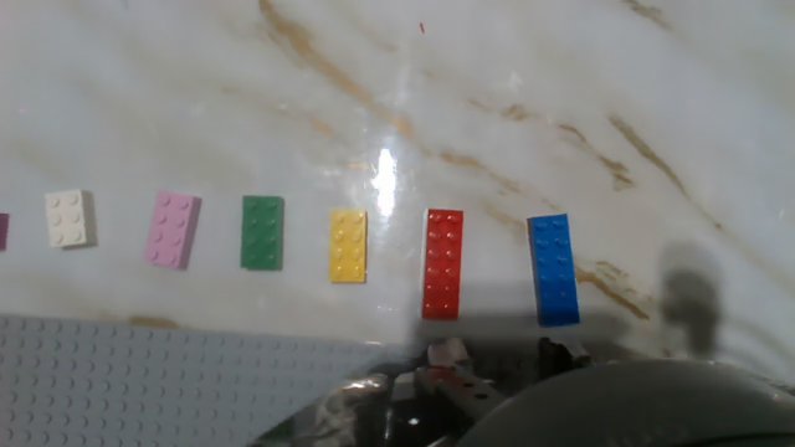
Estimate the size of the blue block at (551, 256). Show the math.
Actual span ≈ 4.8 cm
Edge pixels: (547, 216), (559, 325)
Span in the image = sqrt((559 - 547)^2 + (325 - 216)^2) = 110 px
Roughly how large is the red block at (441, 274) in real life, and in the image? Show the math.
Actual span ≈ 4.8 cm
Edge pixels: (440, 318), (445, 210)
Span in the image = sqrt((445 - 440)^2 + (318 - 210)^2) = 108 px
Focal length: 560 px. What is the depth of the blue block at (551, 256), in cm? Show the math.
Distance from the camera = focal length * actual span / span in the image = 560 * 4.8 / 110 = 24.4 cm
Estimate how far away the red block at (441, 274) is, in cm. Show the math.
Distance from the camera = focal length * actual span / span in the image = 560 * 4.8 / 108 = 24.9 cm
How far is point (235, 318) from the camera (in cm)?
25.3
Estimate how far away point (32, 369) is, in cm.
24.9
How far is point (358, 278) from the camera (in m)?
0.247
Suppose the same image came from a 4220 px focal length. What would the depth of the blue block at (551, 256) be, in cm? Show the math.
Distance from the camera = focal length * actual span / span in the image = 4220 * 4.8 / 110 = 184.1 cm
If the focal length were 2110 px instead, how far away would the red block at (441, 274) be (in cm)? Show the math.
Distance from the camera = focal length * actual span / span in the image = 2110 * 4.8 / 108 = 93.8 cm
